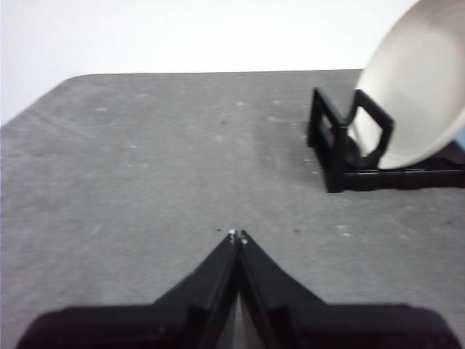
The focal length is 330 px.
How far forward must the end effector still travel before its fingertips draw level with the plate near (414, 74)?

11.8 inches.

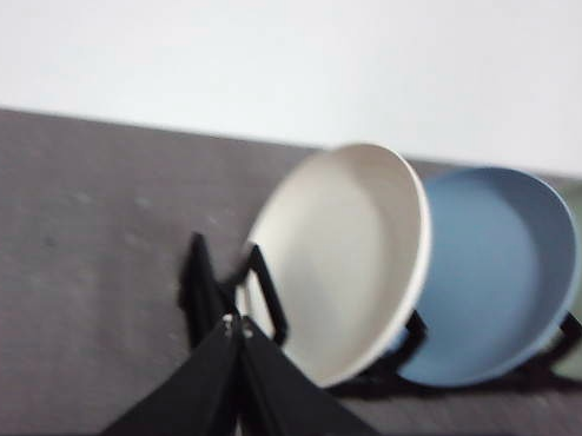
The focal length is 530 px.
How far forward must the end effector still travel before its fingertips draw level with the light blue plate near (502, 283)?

11.4 inches.

